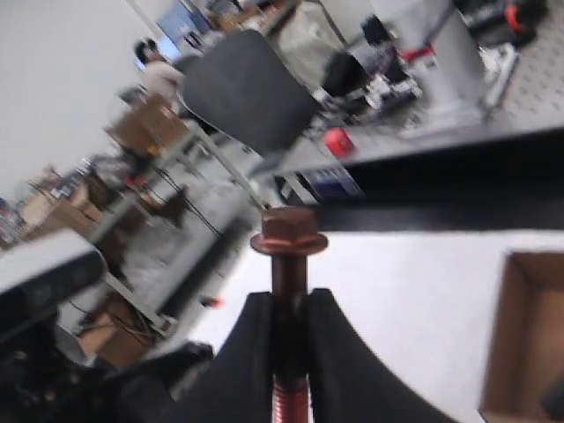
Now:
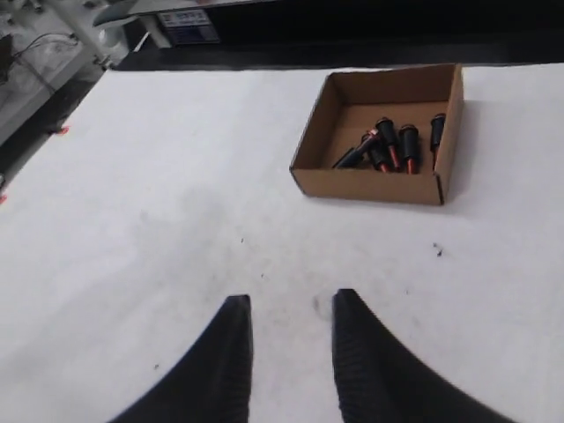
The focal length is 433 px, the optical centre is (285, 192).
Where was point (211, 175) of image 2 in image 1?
hidden
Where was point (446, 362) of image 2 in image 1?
out of view
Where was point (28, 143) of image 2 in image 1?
[193, 280]
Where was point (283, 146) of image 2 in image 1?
[454, 345]
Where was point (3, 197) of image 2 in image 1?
hidden
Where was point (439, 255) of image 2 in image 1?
out of view
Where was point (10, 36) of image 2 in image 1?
[185, 187]
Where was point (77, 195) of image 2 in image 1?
hidden
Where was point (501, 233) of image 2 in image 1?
out of view
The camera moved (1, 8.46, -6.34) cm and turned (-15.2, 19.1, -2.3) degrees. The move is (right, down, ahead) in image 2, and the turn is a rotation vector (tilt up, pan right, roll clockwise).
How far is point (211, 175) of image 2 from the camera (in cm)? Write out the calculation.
Match in image 1: hidden, so can't triangulate
Depth ≈ 53.9 cm
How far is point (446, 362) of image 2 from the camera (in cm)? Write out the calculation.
Match in image 1: out of view, so can't triangulate
Depth ≈ 32.6 cm
